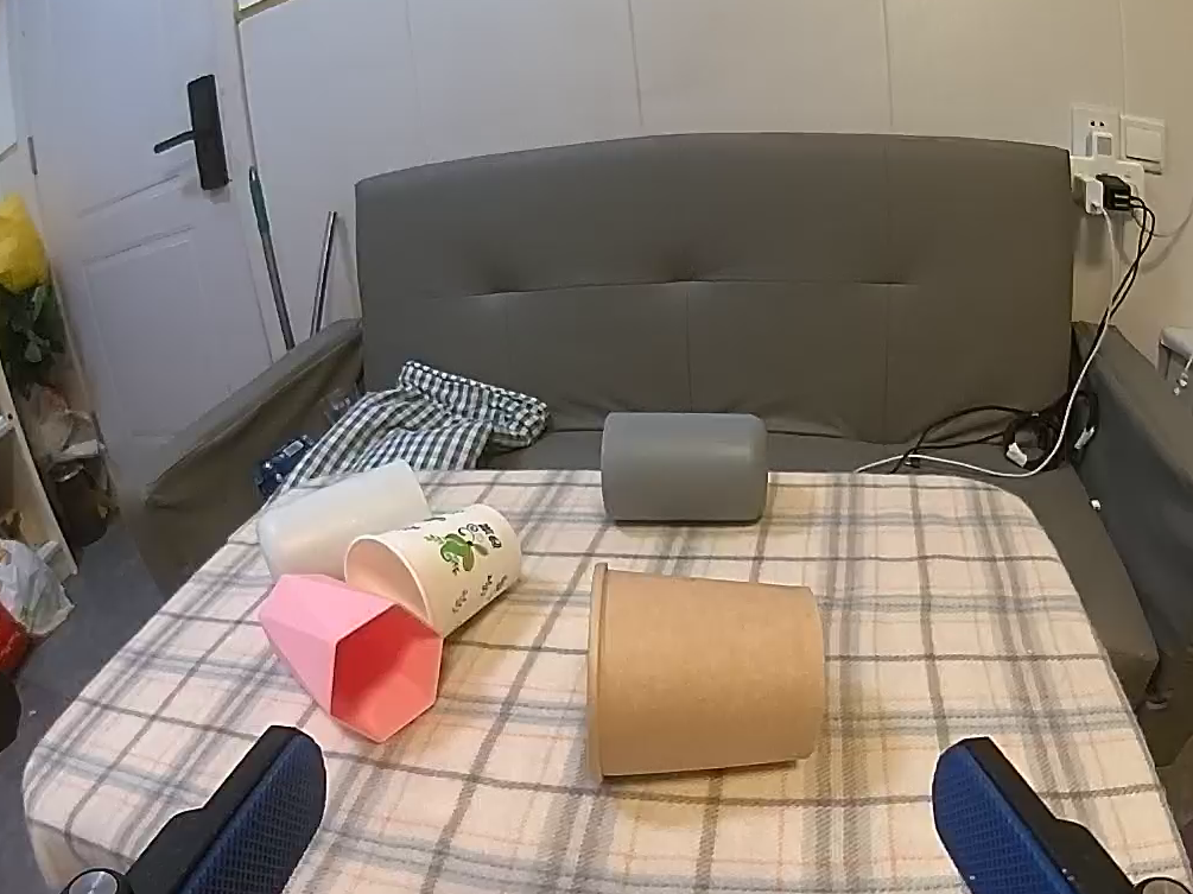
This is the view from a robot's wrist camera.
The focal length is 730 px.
Suppose the robot picks up the pink faceted cup @ (361, 660), then the grey cup @ (687, 467). Which way does its hand move between the picks, left or right?

right

If a divider is placed between the plain white cup @ (343, 518) and the grey cup @ (687, 467), on which side of it in the image does the grey cup @ (687, 467) end up, right or left?

right

If a tracker's offset is estimated x minus true x (rightward positive), and it put the estimate on the brown paper cup @ (711, 672) when the truth was the pink faceted cup @ (361, 660), is the offset negative or positive?

positive

If the only one of the brown paper cup @ (711, 672) and the grey cup @ (687, 467) left unmoved is the one nearest the lens, is the grey cup @ (687, 467) left unmoved?

no

If someone said the brown paper cup @ (711, 672) is nearer the camera than the plain white cup @ (343, 518), would they be wrong or right?

right

Drag the plain white cup @ (343, 518) horizontally toward the nearest side edge of the frame. Which of its sides is at the front, left or right?

left

